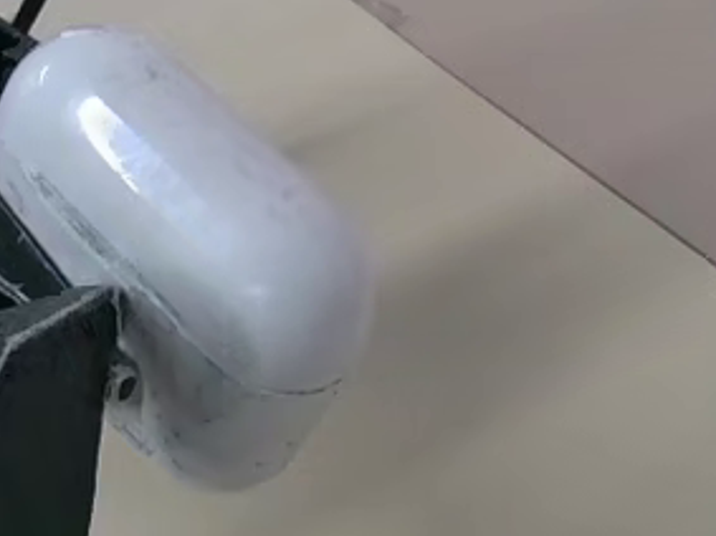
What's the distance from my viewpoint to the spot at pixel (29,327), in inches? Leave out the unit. 3
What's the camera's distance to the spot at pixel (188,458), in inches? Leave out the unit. 4
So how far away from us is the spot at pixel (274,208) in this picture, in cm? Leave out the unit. 10
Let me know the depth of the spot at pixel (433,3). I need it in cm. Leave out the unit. 38
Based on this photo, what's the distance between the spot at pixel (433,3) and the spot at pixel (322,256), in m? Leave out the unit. 0.30
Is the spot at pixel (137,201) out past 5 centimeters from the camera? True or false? true
